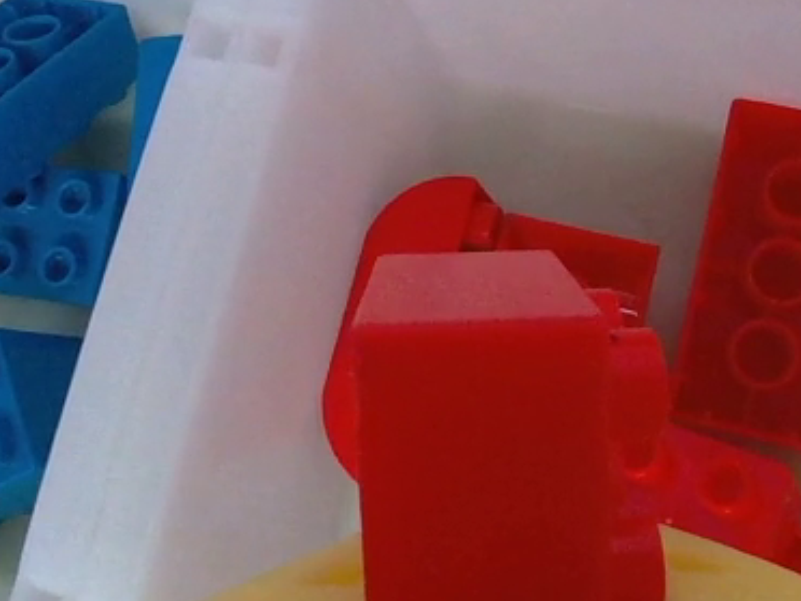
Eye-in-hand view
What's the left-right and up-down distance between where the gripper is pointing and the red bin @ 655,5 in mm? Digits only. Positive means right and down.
[+25, -50]
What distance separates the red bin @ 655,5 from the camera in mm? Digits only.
137
